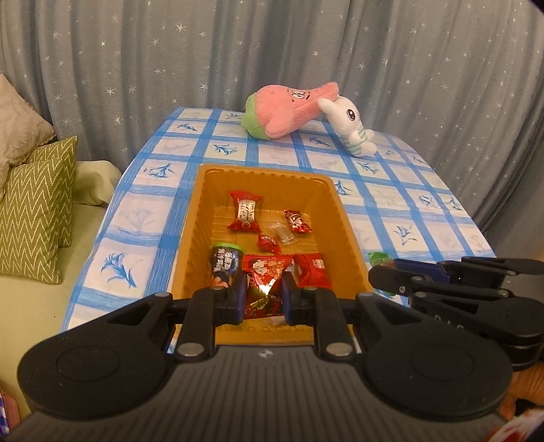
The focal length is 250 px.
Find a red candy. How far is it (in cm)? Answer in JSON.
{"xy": [244, 201], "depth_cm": 37.7}
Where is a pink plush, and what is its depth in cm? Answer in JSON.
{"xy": [282, 109], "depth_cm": 54.4}
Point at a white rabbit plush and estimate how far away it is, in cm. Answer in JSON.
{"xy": [342, 114], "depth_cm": 54.1}
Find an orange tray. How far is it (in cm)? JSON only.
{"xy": [310, 194], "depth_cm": 41.9}
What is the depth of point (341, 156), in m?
0.614
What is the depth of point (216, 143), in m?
0.573
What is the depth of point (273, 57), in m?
0.731
